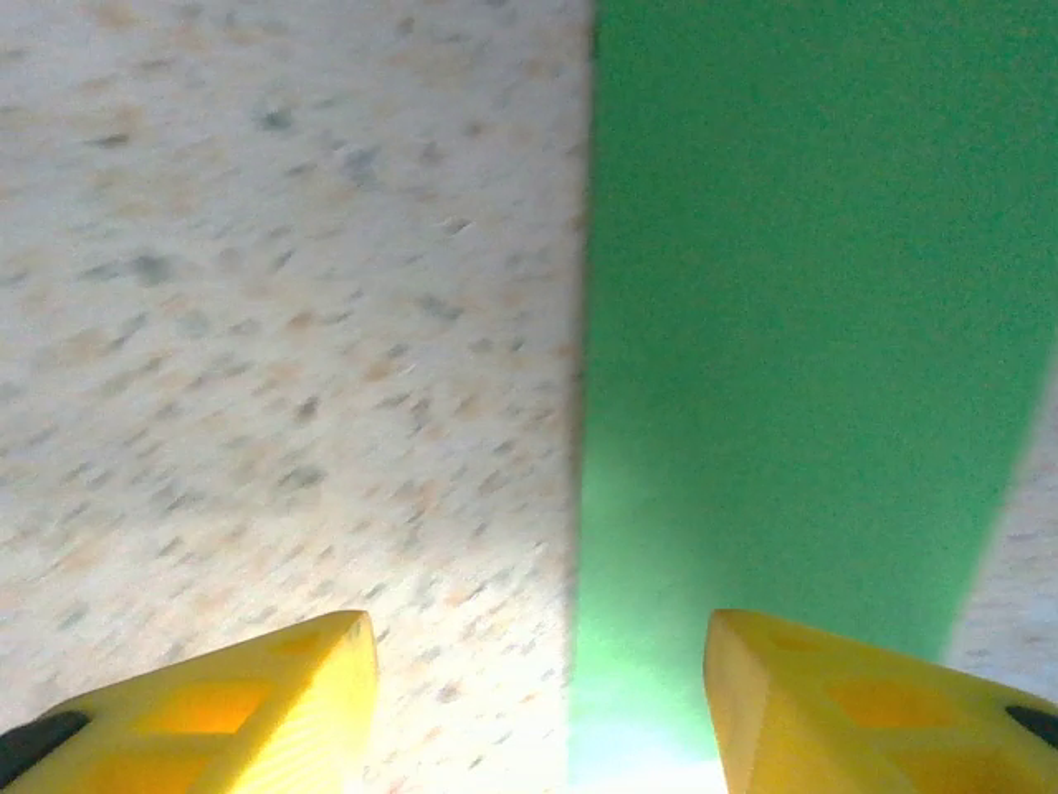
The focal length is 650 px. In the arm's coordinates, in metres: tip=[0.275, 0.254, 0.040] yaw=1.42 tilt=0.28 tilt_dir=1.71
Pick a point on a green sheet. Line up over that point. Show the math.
Green sheet: pixel (824, 277)
Spot straight below the gripper: (496, 533)
Offset right in the image ≈ 0.061 m
Offset up in the image ≈ 0.044 m
Image right, in the arm's axes = (cos(yaw), sin(yaw)) = (cos(1.42), sin(1.42)) = (0.150, 0.989)
Image up, in the arm's axes = (-sin(yaw), cos(yaw)) = (-0.989, 0.150)
Move = offset right × image right + offset up × image up = 0.061 × (0.150, 0.989) + 0.044 × (-0.989, 0.150) = (-0.034, 0.067) m
Target = tip + move = (0.275, 0.254) + (-0.034, 0.067) = (0.241, 0.321) m
Length of the move = √((-0.034)² + 0.067²) = 0.075 m
Lined up before moving (within 0.02 m)? 0.075 ≥ 0.02, so no
